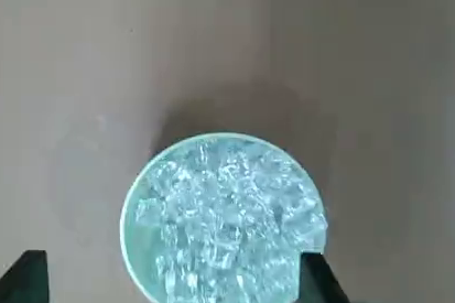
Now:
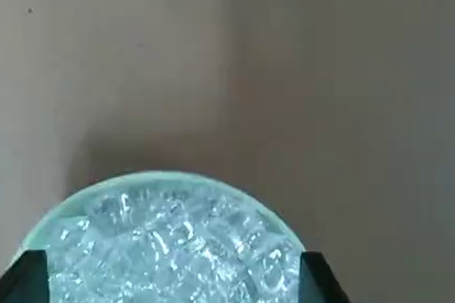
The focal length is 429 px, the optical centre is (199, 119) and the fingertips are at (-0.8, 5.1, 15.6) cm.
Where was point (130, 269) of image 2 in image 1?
[202, 199]
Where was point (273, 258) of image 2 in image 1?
[297, 190]
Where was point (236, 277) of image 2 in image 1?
[271, 204]
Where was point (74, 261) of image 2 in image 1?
[169, 190]
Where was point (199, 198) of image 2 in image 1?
[252, 151]
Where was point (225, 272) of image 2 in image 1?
[264, 200]
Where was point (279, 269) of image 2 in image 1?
[300, 197]
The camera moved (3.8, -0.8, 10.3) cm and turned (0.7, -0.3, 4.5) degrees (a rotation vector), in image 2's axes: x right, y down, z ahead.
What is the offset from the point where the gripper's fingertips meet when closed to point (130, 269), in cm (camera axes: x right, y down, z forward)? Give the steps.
Same point in image 1: (202, 199)
Lens distortion: small
Without the rotation = (202, 199) rotated by (-0.7, 0.3, -4.5) degrees = (211, 204)
Shift in x = 211 − 130 = 81 px
Pixels from centre = 211 − 199 = 12 px
Depth = (focal length × move right − pixels from centre × move ahead) / shift = (429 × 3.8 − 12 × 10.3) / 81 = (1630.2 − 123.6) / 81 = 1506.6 / 81 = 18.6 cm
Right of the camera = (x − centre x) × depth / focal length = (130 − 199) × 18.6 / 429 = -3.0 cm
Down from the camera = (y − centre y) × depth / focal length = (269 − 119) × 18.6 / 429 = 6.5 cm
Offset = (right, down, depth) − fingertips = (-3.0, 6.5, 18.6) − (-0.8, 5.1, 15.6) = (-2.2, 1.4, 3.0) cm
Would closing now pinch that exact spot? no
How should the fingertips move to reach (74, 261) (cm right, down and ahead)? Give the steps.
Same point in image 1: (169, 190)
Lens distortion: small
Without the rotation = (169, 190) rotated by (-0.7, 0.3, -4.5) degrees = (177, 197)
Shift in x = 177 − 74 = 103 px
Pixels from centre = 177 − 199 = -22 px
Depth = (focal length × move right − pixels from centre × move ahead) / shift = (429 × 3.8 − (-22) × 10.3) / 103 = (1630.2 − (-226.6)) / 103 = 1856.8 / 103 = 18.0 cm
Right of the camera = (x − centre x) × depth / focal length = (74 − 199) × 18.0 / 429 = -5.2 cm
Down from the camera = (y − centre y) × depth / focal length = (261 − 119) × 18.0 / 429 = 6.0 cm
Offset = (right, down, depth) − fingertips = (-5.2, 6.0, 18.0) − (-0.8, 5.1, 15.6) = (-4.4, 0.9, 2.4) cm
Would closing now pinch that exact spot? no
